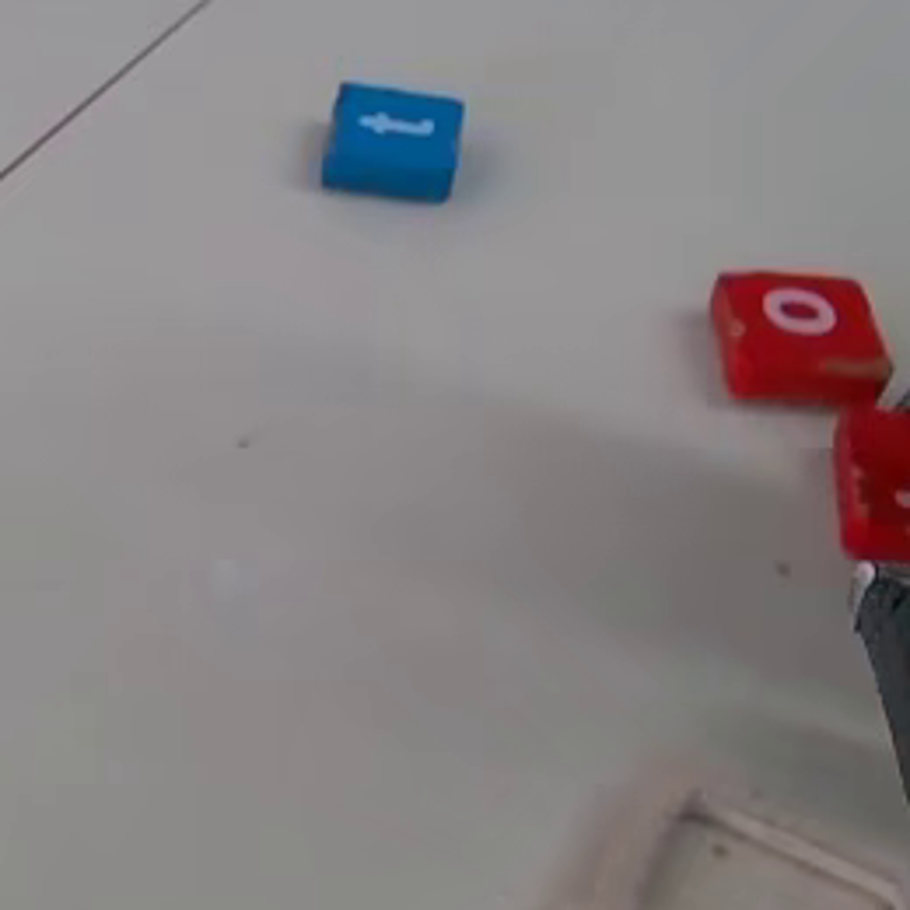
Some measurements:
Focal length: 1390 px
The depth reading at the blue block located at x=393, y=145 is 29.6 centimetres.
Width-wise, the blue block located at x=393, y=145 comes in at 2.6 centimetres.
